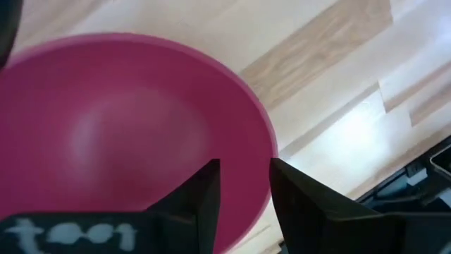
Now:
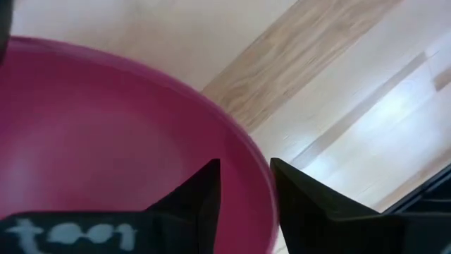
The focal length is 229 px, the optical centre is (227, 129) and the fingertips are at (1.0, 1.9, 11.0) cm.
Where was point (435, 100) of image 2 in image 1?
[385, 119]
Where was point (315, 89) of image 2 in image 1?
[298, 100]
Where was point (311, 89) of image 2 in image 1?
[295, 99]
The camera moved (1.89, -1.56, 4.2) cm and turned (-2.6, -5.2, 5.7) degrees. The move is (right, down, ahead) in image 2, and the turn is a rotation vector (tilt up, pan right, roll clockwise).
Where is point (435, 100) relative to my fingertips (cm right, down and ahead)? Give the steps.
Match in image 1: (385, 119)
Lens distortion: small
With the camera's turn undone = (385, 119) rotated by (2.6, 5.2, -5.7) degrees = (416, 90)
Disparity in x = 416 - 435 = -19 px
Pixels from centre = 416 - 227 = 189 px
Depth = (focal length × move right - pixels from centre × move ahead) / disparity = (229 × 1.89 - 189 × 4.2) / (-19) = (432.81 - 793.8) / (-19) = -360.99 / (-19) = 19.0 cm
Right of the camera ≈ 17.5 cm
Down from the camera ≈ -2.4 cm
From the fingertips = (right, down, depth) - fingertips = (17.5, -2.4, 19.0) - (1.0, 1.9, 11.0) = (16.5, -4.3, 8.0) cm
If I closed now, would that point be between the fingertips? no
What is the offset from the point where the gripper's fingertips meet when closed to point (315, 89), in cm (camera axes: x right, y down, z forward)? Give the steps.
Match in image 1: (298, 100)
Lens distortion: small
With the camera's turn undone = (298, 100) rotated by (2.6, 5.2, -5.7) degrees = (318, 80)
Disparity in y = 80 - 89 = -9 px, too small to triangulate
Depth by eye ≈ 15.5 cm
Right of the camera = (x - centre x) × depth / focal length = (315 - 227) × 15.5 / 229 = 6.0 cm
Down from the camera = (y - centre y) × depth / focal length = (89 - 129) × 15.5 / 229 = -2.7 cm
From the fingertips = (right, down, depth) - fingertips = (6.0, -2.7, 15.5) - (1.0, 1.9, 11.0) = (5.0, -4.6, 4.5) cm
If I closed now, would that point be between the fingertips? no
